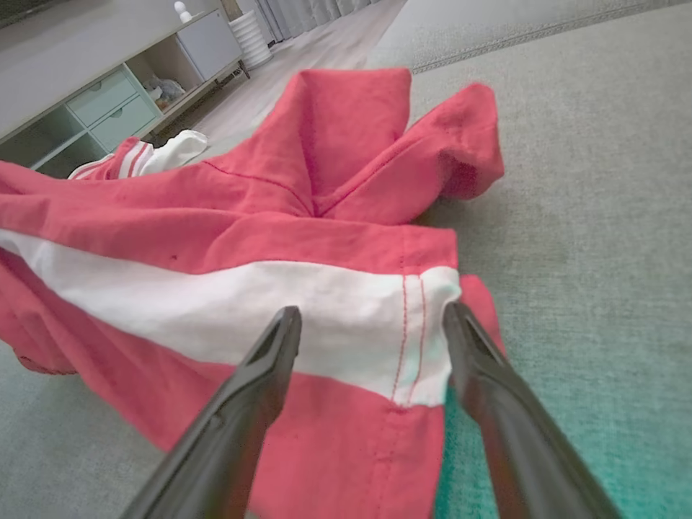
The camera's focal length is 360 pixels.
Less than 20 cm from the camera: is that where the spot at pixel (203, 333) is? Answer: yep
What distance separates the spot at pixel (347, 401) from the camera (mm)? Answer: 106 mm
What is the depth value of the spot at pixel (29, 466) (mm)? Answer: 188 mm
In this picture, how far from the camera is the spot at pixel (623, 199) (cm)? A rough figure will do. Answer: 13 cm
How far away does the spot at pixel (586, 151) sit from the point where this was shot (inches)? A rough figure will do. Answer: 6 in
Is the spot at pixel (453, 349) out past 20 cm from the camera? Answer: nope
